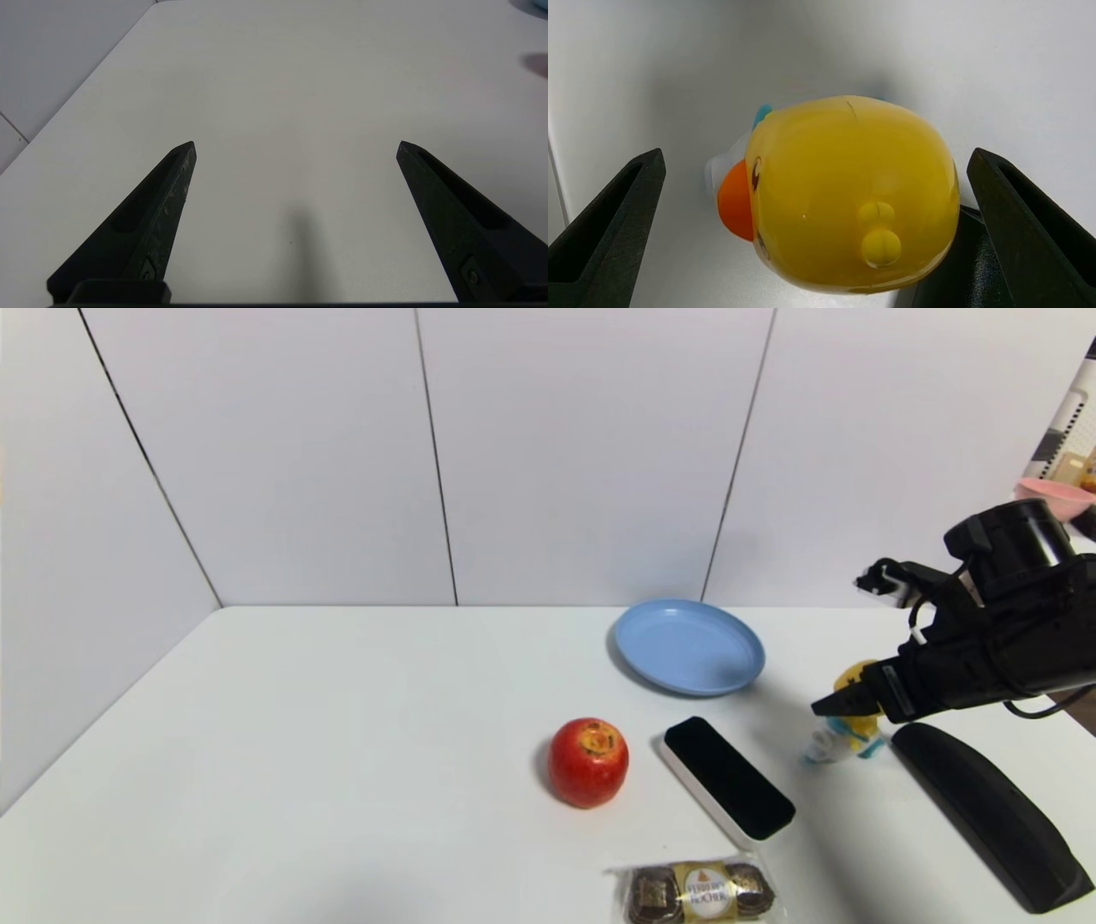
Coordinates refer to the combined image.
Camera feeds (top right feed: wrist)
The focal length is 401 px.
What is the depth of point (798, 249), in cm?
8.6
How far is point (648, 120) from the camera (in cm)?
19.4
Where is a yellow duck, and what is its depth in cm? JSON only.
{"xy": [851, 195], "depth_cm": 8.0}
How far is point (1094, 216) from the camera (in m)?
0.200
